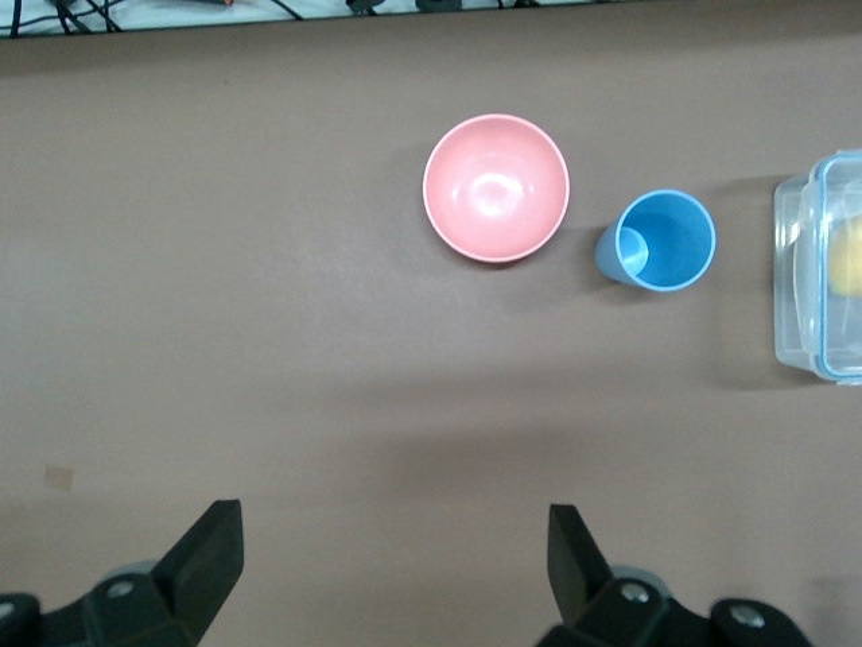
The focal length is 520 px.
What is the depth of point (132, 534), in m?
0.55
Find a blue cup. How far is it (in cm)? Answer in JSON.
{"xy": [656, 248], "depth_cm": 51.4}
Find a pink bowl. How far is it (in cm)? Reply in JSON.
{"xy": [494, 188], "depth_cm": 52.1}
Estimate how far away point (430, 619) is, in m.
0.55
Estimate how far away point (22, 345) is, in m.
0.54
